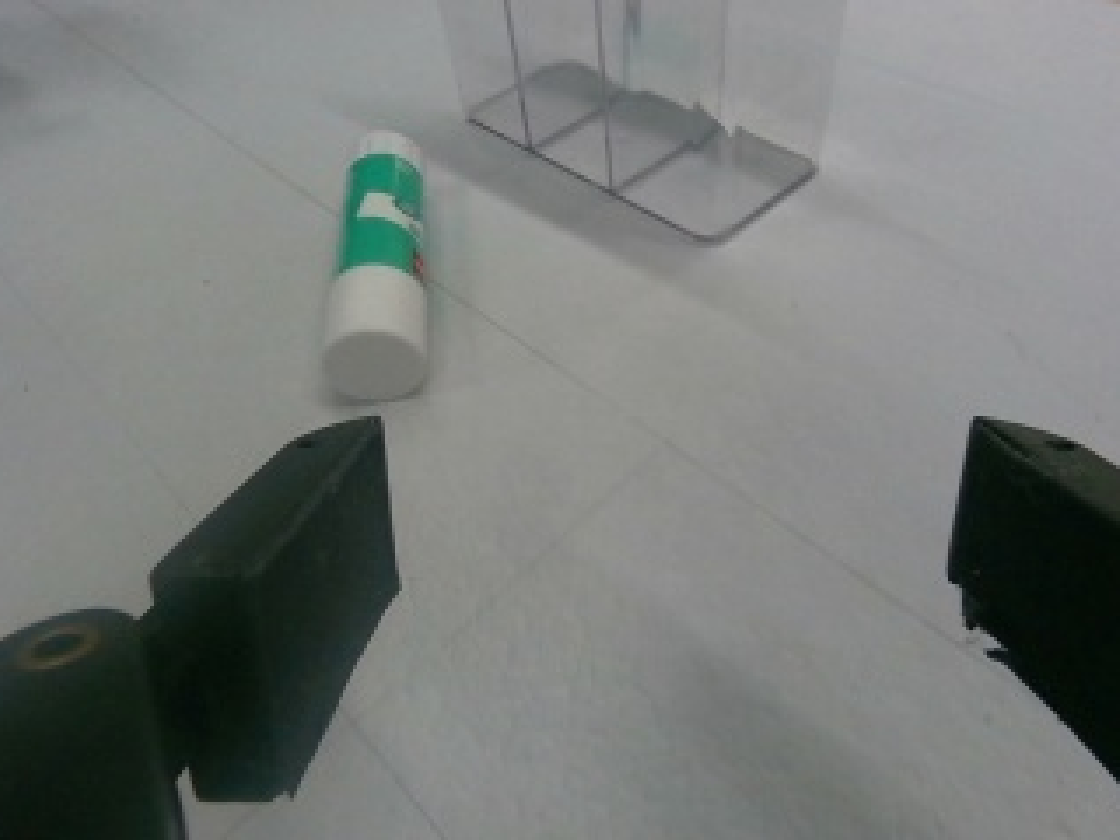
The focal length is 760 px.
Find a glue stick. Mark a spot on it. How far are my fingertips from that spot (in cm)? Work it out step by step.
Where the fingertips would meet: at (664, 463), depth ~ 11.2 cm
Glue stick: at (376, 295), depth ~ 19.1 cm
Ahead = object depth - fingertip depth = 19.1 - 11.2 = 7.9 cm
Right of the fingertips ~ -6.6 cm
Down from the fingertips ~ -3.8 cm
Distance = sqrt(ahead**2 + right**2 + down**2) = sqrt(7.9**2 + (-6.6)**2 + (-3.8)**2) = 11.0 cm
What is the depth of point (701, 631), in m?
0.156
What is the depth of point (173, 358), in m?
0.219
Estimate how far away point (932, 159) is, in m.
0.255
